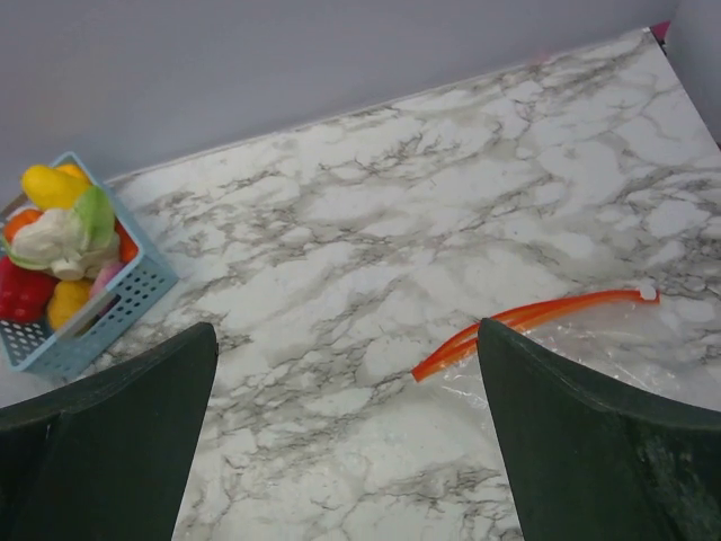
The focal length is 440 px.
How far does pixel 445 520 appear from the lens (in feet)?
1.31

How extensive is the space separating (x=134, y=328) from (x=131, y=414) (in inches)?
22.31

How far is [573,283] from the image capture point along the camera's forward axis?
0.46 m

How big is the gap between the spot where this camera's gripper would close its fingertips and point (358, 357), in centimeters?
34.8

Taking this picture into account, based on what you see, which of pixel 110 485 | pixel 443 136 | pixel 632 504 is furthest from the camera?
pixel 443 136

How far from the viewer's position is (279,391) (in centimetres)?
49.7

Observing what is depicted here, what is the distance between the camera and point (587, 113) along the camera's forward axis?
0.54 metres

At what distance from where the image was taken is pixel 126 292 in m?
0.55

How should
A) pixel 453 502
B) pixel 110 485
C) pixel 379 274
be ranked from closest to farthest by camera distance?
1. pixel 110 485
2. pixel 453 502
3. pixel 379 274

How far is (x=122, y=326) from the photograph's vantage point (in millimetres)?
584

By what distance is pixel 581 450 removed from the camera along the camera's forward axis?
0.257ft

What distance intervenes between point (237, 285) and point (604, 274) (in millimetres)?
432

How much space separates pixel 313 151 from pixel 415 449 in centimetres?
42.6

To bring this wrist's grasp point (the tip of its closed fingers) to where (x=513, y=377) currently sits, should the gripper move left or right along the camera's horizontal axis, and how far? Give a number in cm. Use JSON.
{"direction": "right", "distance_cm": 4.5}

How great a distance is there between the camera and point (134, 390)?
0.312 feet

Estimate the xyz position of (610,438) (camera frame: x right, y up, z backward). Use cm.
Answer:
(3.9, -2.6, -6.9)

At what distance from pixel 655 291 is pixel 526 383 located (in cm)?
40.8

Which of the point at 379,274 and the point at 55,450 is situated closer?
the point at 55,450

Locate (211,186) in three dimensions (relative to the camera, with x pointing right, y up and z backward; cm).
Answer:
(-23.2, 13.2, -67.2)

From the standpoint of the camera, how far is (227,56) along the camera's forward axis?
573 mm

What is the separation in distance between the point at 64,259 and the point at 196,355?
20.90 inches

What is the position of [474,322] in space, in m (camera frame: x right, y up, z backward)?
(0.118, -0.053, -0.469)

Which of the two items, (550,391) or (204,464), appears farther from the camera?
(204,464)

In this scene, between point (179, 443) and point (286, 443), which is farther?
point (286, 443)

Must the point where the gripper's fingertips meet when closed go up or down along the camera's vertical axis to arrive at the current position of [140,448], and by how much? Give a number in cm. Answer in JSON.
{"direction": "down", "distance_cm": 1.9}

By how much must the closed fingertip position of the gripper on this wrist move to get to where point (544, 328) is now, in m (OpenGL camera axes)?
(0.190, -0.037, -0.298)

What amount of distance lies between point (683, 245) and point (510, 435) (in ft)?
1.44
